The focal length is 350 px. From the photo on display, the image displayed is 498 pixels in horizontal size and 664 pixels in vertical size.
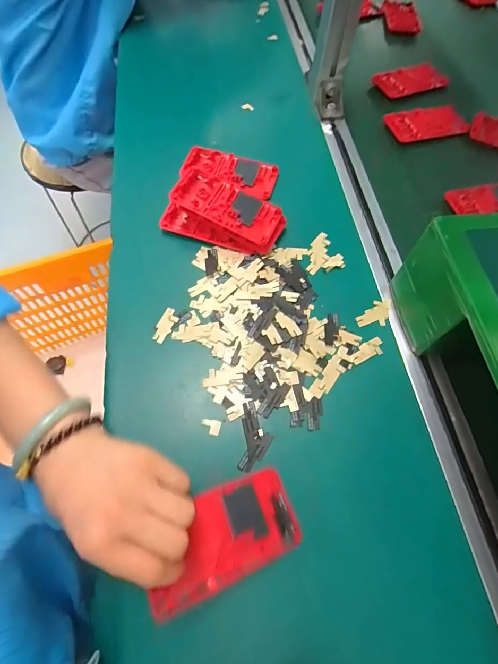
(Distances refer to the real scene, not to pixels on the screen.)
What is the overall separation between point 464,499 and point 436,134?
485 millimetres

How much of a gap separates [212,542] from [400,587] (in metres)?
0.260

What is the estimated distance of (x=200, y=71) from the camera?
2.201 ft

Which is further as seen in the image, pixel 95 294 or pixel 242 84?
pixel 95 294

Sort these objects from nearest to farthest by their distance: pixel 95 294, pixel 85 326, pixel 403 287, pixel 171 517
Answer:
pixel 171 517 < pixel 403 287 < pixel 95 294 < pixel 85 326

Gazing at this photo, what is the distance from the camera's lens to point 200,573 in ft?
0.803

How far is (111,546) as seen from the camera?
20.6cm

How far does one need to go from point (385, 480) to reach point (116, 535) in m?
0.348

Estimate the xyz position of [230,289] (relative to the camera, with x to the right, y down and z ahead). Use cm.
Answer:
(-2.0, -4.8, 38.9)

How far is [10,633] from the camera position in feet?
0.571

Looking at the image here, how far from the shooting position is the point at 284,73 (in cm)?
55.8

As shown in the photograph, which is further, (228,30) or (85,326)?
(85,326)

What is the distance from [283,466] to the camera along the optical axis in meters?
0.467

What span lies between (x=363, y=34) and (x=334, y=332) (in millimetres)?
587

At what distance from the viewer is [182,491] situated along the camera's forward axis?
23.4cm

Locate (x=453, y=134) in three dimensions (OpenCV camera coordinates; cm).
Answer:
(30.0, -28.9, 51.0)

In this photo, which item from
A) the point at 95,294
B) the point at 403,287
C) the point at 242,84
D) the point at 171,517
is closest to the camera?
the point at 171,517

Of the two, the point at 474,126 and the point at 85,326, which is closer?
the point at 474,126

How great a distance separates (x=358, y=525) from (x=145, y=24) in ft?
2.920

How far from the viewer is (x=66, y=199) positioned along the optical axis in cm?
147.7

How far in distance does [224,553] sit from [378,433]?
273 mm

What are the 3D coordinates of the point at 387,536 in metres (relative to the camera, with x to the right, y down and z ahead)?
(0.165, 0.243, 0.412)

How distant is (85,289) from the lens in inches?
36.15
